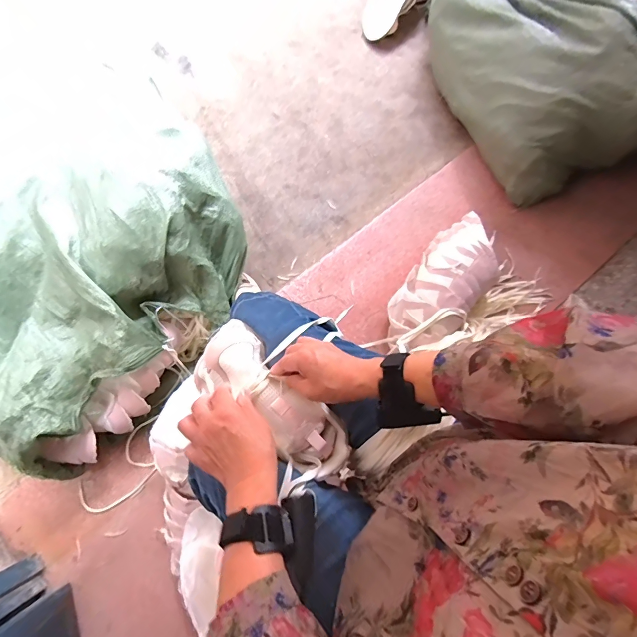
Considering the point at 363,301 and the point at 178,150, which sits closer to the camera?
the point at 178,150

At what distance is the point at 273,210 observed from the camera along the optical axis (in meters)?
1.060

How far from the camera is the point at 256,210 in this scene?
106.2 centimetres

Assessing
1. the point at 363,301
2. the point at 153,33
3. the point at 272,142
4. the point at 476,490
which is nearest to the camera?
the point at 476,490

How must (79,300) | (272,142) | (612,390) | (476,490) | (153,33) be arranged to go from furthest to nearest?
(153,33) → (272,142) → (79,300) → (476,490) → (612,390)

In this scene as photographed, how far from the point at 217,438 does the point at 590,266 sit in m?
1.188

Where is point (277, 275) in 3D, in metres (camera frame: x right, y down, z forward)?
(-0.110, -0.114, 0.985)

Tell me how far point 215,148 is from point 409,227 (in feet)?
2.058

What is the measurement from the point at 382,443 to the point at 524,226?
2.970 feet

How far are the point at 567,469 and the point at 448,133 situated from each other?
1184mm

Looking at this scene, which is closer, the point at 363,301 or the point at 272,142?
the point at 363,301

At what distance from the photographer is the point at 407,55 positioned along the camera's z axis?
1269 millimetres

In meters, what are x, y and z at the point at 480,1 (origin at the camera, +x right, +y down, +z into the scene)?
(0.431, -0.842, 0.982)

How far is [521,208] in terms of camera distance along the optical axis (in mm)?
1091

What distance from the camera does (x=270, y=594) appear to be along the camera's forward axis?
0.276 m

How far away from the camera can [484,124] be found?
3.344 feet

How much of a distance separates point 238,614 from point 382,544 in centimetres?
15.5

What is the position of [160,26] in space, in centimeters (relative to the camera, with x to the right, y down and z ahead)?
(-56.4, -104.7, 132.7)

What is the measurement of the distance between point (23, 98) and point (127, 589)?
4.027ft

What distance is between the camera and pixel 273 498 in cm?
32.9

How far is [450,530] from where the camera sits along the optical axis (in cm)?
28.8

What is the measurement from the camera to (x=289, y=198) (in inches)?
41.80

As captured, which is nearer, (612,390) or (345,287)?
(612,390)
